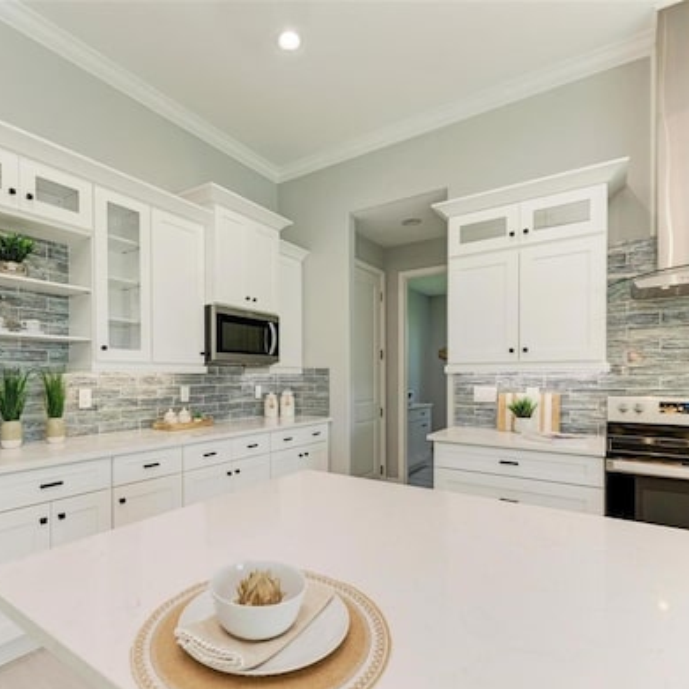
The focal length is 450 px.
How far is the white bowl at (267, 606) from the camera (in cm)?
63.8
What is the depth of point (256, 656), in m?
0.659
